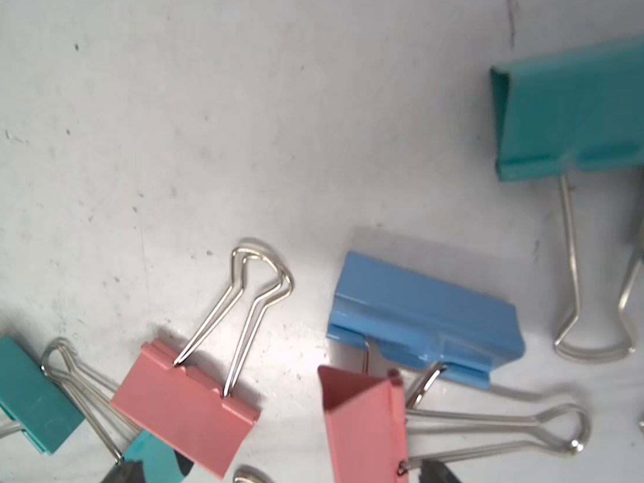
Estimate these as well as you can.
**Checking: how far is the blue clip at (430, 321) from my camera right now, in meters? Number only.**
0.110

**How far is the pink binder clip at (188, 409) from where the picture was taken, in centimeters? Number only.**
14.6

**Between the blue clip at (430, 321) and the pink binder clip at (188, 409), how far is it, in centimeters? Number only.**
9.2

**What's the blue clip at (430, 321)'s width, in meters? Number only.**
0.027

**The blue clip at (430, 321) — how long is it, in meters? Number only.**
0.054

